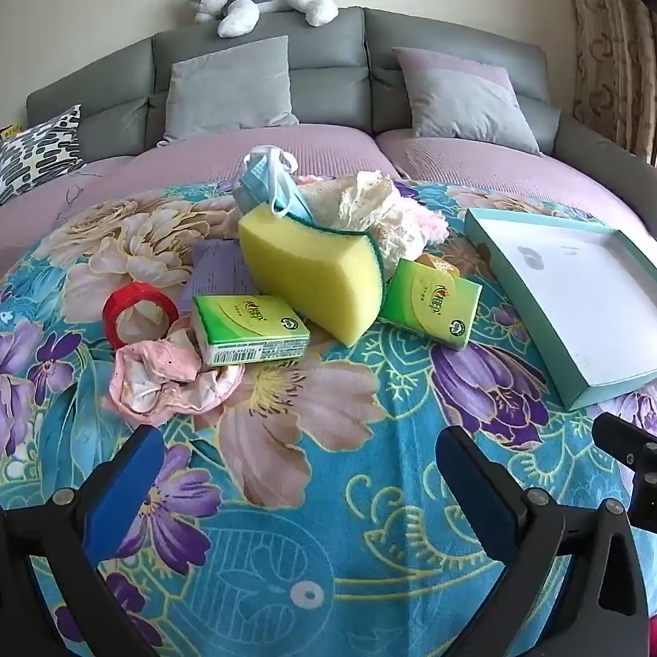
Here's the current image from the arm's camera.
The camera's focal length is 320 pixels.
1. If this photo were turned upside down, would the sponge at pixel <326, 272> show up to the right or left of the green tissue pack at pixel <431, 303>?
right
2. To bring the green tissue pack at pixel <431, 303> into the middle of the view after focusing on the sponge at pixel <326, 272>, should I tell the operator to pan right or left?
right
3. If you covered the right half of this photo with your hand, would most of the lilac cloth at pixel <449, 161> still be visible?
no
